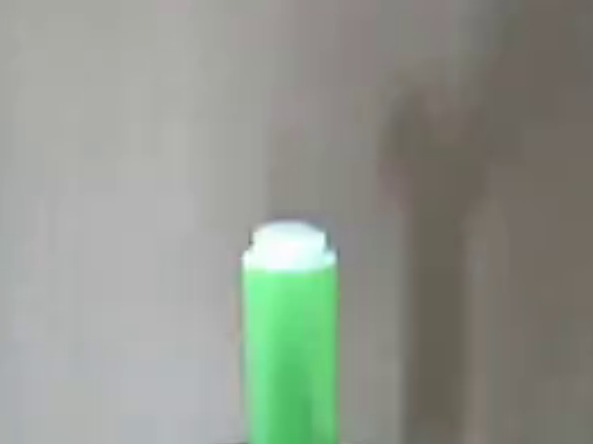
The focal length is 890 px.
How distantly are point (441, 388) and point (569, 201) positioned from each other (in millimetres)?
63

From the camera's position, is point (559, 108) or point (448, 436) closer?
point (559, 108)

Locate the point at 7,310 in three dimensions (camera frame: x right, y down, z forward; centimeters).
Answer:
(-8.2, 2.5, 25.9)

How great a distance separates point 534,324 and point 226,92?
0.341ft

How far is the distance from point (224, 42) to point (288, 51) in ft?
0.056

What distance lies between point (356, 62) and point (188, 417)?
0.112 meters

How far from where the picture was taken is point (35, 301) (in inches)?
10.11

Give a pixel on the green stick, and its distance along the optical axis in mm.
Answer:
(290,404), 141 mm

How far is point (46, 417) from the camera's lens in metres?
0.264

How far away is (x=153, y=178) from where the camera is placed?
0.244 m

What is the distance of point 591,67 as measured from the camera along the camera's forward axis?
222mm

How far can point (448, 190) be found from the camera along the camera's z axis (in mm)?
234

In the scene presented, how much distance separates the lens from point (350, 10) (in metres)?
0.227

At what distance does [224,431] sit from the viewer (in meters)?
0.257

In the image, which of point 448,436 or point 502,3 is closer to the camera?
point 502,3

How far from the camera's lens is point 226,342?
0.251 m

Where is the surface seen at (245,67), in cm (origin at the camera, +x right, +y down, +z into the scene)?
(-1.3, -4.1, 23.4)
